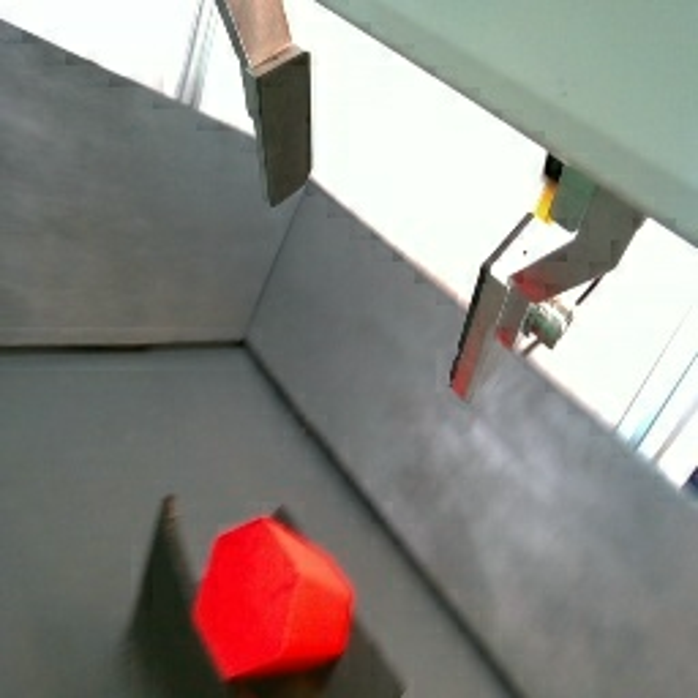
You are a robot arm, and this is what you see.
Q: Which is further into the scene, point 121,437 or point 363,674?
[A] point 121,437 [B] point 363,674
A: [A]
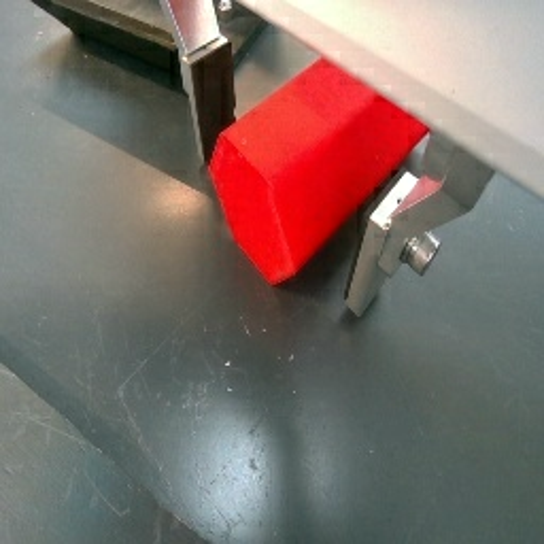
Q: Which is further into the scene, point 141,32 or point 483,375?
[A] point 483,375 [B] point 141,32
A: [B]
